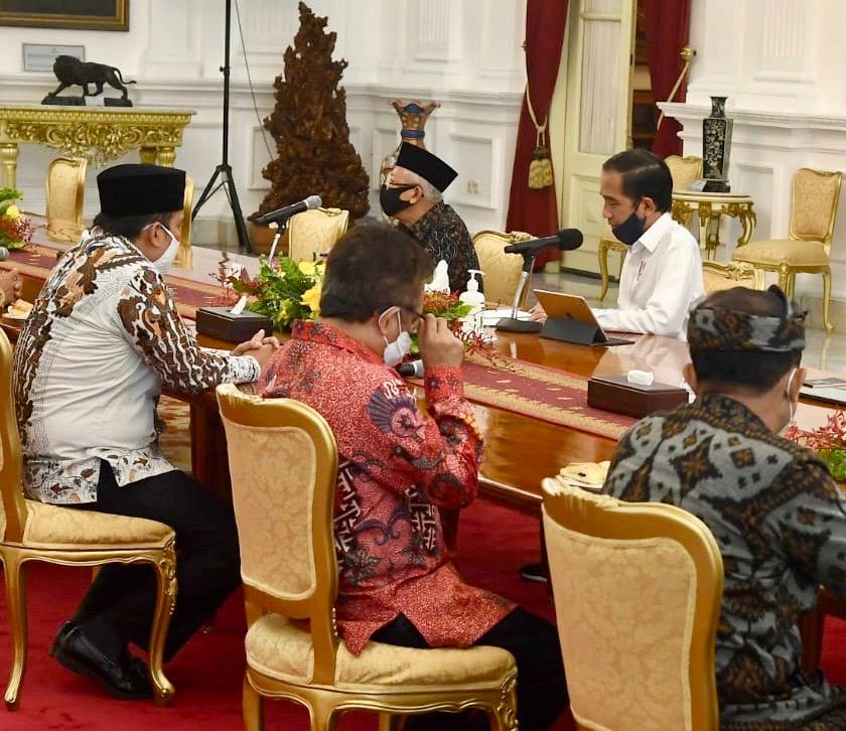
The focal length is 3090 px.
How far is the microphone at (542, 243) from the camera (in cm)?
819.9
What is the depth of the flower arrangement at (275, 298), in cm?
843.1
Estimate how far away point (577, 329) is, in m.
8.920
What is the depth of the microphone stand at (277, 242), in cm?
885.0
